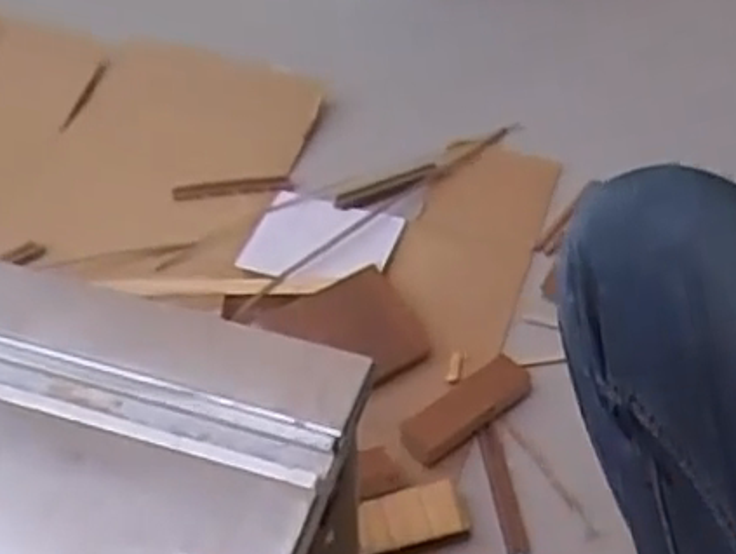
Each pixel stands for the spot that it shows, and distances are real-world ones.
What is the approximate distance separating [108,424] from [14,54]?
2.442 ft

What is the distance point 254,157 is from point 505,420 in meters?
0.506

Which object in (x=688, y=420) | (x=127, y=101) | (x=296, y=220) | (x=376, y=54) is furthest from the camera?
(x=376, y=54)

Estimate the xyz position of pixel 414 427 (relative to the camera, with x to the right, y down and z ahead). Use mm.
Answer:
(42, 131, 924)

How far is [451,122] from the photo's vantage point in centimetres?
170.3

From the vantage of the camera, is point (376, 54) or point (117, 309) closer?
point (117, 309)

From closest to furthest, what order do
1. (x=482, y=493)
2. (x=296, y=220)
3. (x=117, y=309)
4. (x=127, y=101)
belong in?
1. (x=117, y=309)
2. (x=482, y=493)
3. (x=296, y=220)
4. (x=127, y=101)

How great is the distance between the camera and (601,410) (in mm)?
560

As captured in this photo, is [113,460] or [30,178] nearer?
[113,460]

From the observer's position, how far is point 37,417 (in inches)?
24.08

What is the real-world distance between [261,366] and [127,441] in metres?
0.084

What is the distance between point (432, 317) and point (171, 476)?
0.458 metres

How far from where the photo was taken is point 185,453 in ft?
1.945

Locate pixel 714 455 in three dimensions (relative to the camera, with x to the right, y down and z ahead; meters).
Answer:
(0.175, 0.090, 0.520)

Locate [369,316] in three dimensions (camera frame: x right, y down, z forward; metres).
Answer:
(0.003, 0.036, 0.984)

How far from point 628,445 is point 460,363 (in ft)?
1.437

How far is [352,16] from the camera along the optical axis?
148.0 centimetres

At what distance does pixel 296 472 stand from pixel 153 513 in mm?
77

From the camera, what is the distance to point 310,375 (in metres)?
0.620

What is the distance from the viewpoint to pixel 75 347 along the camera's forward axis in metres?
0.642

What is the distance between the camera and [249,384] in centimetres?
61.8

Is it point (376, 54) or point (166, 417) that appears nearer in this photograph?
point (166, 417)

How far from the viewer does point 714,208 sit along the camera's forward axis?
1.808 feet
